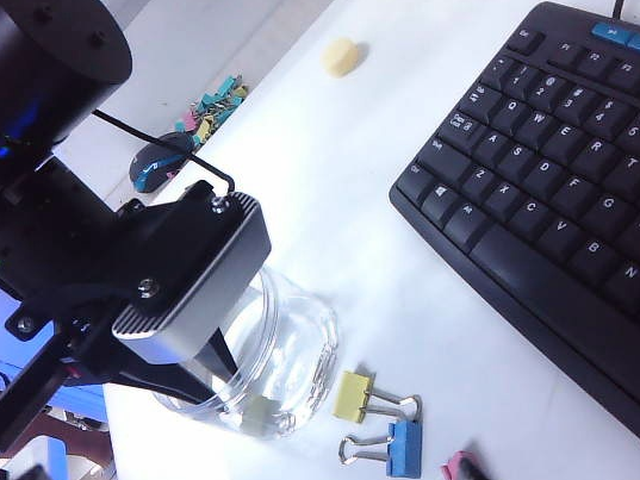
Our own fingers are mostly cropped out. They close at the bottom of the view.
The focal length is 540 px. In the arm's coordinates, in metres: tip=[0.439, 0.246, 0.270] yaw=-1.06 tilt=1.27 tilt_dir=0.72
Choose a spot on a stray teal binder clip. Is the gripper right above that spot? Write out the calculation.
Stray teal binder clip: pixel (402, 459)
Going straight down, the gripper lands: below the picture
Offset right in the picture ≈ -0.052 m
Offset up in the picture ≈ 0.056 m
Picture right, in the arm's axes = (cos(yaw), sin(yaw)) = (cos(-1.06), sin(-1.06)) = (0.489, -0.872)
Picture up, in the arm's axes = (-sin(yaw), cos(yaw)) = (0.872, 0.489)
Move = offset right × picture right + offset up × picture up = -0.052 × (0.489, -0.872) + 0.056 × (0.872, 0.489) = (0.023, 0.073) m
Target = tip + move = (0.439, 0.246) + (0.023, 0.073) = (0.462, 0.319) m
Distance to move = √(0.023² + 0.073²) = 0.077 m
Lined up (within 0.02 m)? 0.077 ≥ 0.02, so no
